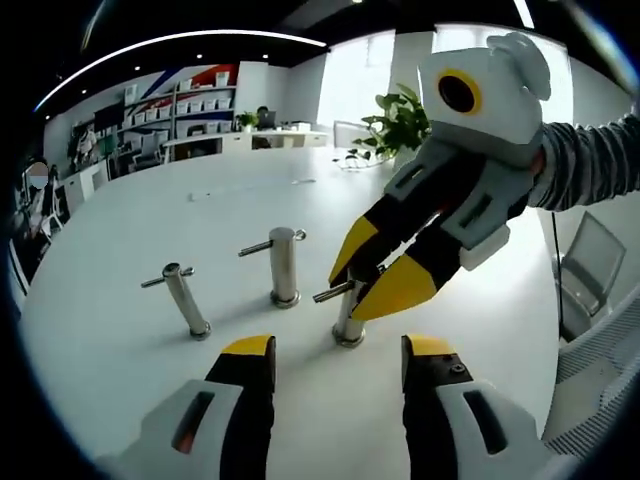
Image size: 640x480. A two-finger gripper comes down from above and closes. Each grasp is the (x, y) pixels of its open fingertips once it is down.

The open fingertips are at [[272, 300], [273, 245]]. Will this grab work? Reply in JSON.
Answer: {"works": true}

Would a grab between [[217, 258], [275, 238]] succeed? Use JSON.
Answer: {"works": false, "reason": "misses"}

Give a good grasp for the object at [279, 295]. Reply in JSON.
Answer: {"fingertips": [[222, 273], [316, 268]]}

